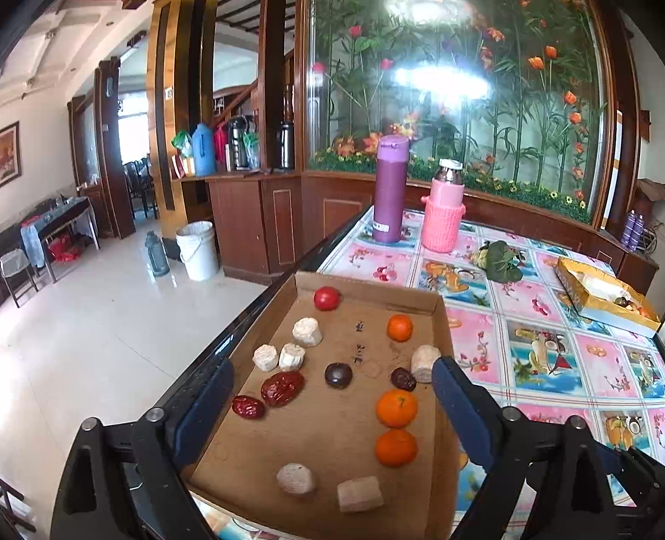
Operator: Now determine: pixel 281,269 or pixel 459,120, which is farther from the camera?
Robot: pixel 281,269
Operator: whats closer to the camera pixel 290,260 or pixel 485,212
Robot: pixel 485,212
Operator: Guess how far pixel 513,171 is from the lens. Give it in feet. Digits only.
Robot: 4
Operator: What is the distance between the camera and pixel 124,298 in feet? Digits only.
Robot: 5
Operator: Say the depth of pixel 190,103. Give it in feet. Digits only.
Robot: 5
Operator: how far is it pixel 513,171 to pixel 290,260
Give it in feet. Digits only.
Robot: 5
